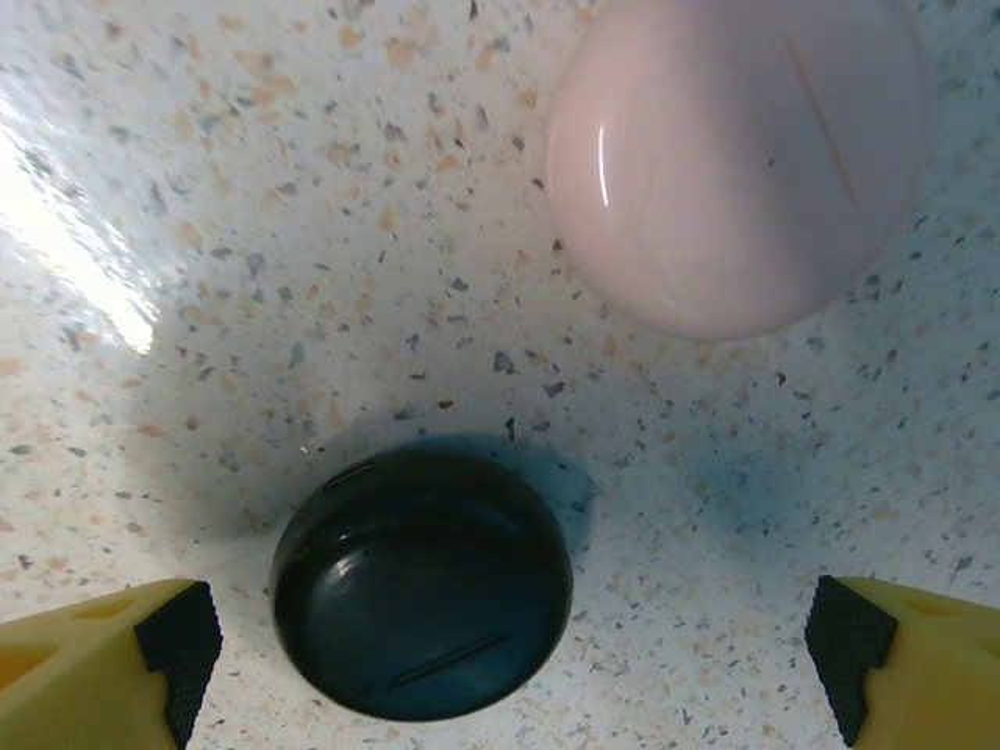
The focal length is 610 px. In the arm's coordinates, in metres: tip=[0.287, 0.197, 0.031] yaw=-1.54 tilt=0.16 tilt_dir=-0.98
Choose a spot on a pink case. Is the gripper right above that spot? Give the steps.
Pink case: pixel (742, 157)
Where the gripper would land: (509, 597)
Error right in the picture ≈ 0.029 m
Error up in the picture ≈ 0.064 m
Picture right, in the arm's axes = (cos(yaw), sin(yaw)) = (cos(-1.54), sin(-1.54)) = (0.031, -1.000)
Picture up, in the arm's axes = (-sin(yaw), cos(yaw)) = (1.000, 0.031)
Move = error right · picture right + error up · picture up = 0.029 · (0.031, -1.000) + 0.064 · (1.000, 0.031) = (0.065, -0.027) m
Target = tip + move = (0.287, 0.197) + (0.065, -0.027) = (0.352, 0.170) m
Length of the move = √(0.065² + (-0.027)²) = 0.070 m
Lined up (within 0.02 m)? 0.070 ≥ 0.02, so no
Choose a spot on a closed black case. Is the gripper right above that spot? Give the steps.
Closed black case: pixel (424, 583)
Where the gripper would land: (509, 597)
Error right in the picture ≈ -0.013 m
Error up in the picture ≈ 0.003 m
Picture right, in the arm's axes = (cos(yaw), sin(yaw)) = (cos(-1.54), sin(-1.54)) = (0.031, -1.000)
Picture up, in the arm's axes = (-sin(yaw), cos(yaw)) = (1.000, 0.031)
Move = error right · picture right + error up · picture up = -0.013 · (0.031, -1.000) + 0.003 · (1.000, 0.031) = (0.003, 0.013) m
Target = tip + move = (0.287, 0.197) + (0.003, 0.013) = (0.290, 0.210) m
Length of the move = √(0.003² + 0.013²) = 0.013 m
Lined up (within 0.02 m)? 0.013 < 0.02, so yes
